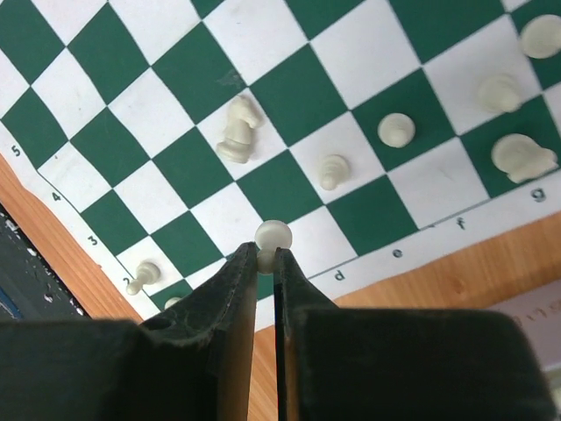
What depth does the camera see the spot at (x=308, y=296) at?
A: 2 cm
B: 9 cm
C: 5 cm
B
the camera and the cream knight @ (x=238, y=132) more than 33 cm apart?
A: No
B: Yes
A
Quick one: the spot at (x=41, y=211) or the cream pawn @ (x=273, y=235), which is farther out from the camera?
A: the spot at (x=41, y=211)
B: the cream pawn @ (x=273, y=235)
A
Depth of the spot at (x=85, y=293) from the viewer?
A: 29 cm
B: 6 cm
C: 13 cm
A
What depth does the camera see the spot at (x=555, y=279) at?
A: 40 cm
B: 169 cm
C: 20 cm
D: 82 cm
C
what is distance of the spot at (x=556, y=353) to the camera
A: 27 cm
B: 17 cm
C: 44 cm
D: 71 cm
B
What's the depth of the spot at (x=118, y=273) in this frame?
A: 85 cm
B: 47 cm
C: 15 cm
D: 27 cm
D
